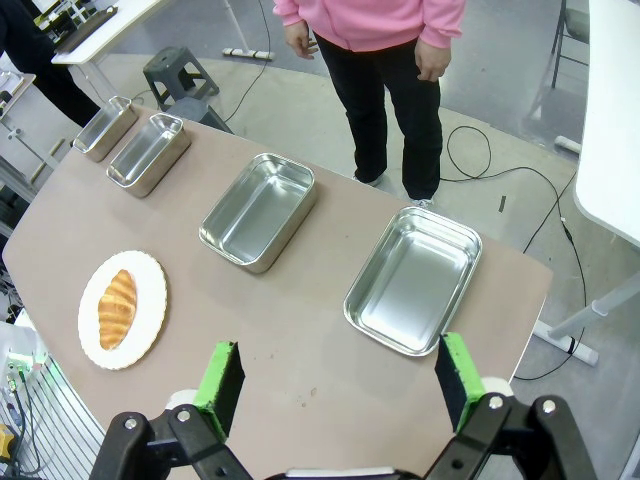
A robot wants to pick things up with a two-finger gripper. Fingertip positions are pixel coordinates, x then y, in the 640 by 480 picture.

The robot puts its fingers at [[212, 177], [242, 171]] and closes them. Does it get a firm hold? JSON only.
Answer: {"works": false, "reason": "misses"}

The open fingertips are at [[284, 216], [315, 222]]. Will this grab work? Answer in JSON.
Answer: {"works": true}

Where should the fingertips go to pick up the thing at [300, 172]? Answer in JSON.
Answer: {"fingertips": [[215, 269], [238, 245]]}

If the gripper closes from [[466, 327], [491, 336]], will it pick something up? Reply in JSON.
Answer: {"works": false, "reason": "misses"}

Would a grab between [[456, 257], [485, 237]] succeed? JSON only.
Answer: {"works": true}

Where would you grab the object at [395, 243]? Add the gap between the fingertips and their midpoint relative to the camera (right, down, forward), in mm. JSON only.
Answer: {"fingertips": [[365, 250], [396, 263]], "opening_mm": 48, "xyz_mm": [83, 13, 496]}

